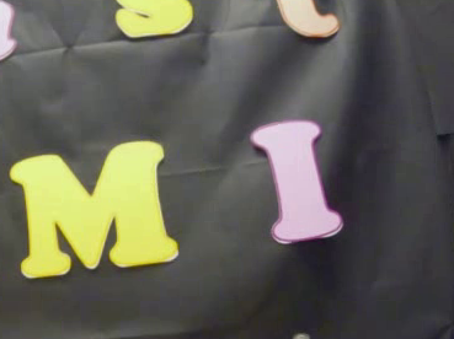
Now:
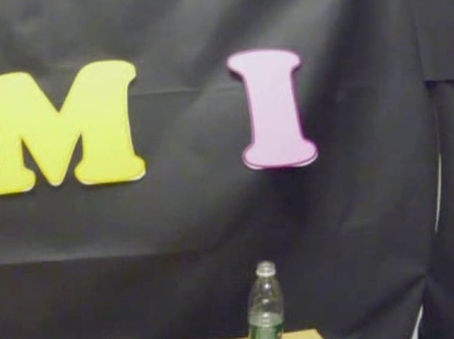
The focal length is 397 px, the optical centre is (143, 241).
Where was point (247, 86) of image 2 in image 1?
[272, 161]
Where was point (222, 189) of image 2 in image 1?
[253, 265]
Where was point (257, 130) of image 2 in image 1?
[284, 205]
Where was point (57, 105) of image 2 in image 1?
[89, 188]
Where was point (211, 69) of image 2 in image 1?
[236, 145]
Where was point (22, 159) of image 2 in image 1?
[57, 242]
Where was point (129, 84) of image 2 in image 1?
[158, 165]
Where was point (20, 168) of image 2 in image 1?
[55, 252]
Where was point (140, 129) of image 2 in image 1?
[171, 210]
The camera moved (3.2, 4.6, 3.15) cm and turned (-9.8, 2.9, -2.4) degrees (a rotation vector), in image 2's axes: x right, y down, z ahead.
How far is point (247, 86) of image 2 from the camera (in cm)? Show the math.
Same point in image 1: (272, 161)
Lens distortion: too large to triangulate
Depth ≈ 80.5 cm
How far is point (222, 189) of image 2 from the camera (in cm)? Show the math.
Same point in image 1: (253, 265)
Lens distortion: too large to triangulate
Depth ≈ 84.2 cm
